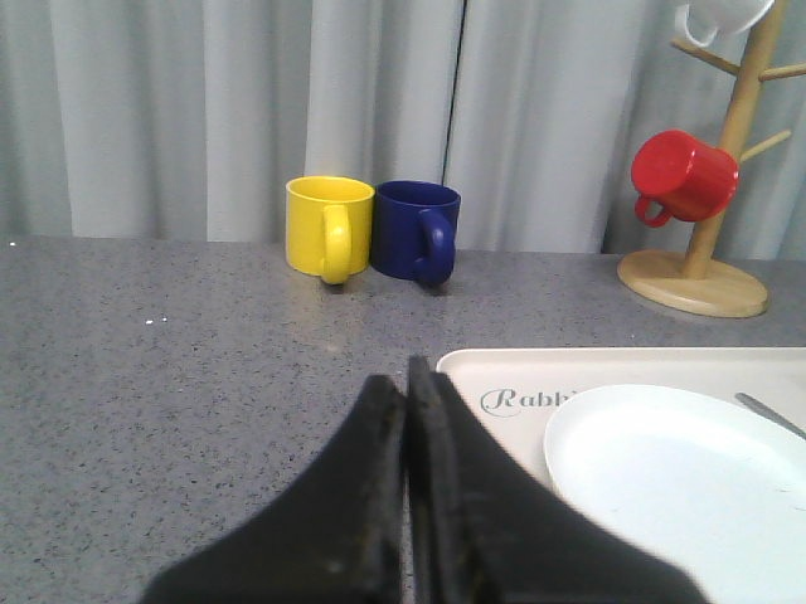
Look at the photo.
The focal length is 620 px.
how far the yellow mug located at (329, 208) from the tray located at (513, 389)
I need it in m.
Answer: 0.242
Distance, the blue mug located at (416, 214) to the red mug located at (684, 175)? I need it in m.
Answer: 0.243
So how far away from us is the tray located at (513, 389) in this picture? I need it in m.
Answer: 0.457
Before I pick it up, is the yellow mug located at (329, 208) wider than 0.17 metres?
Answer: No.
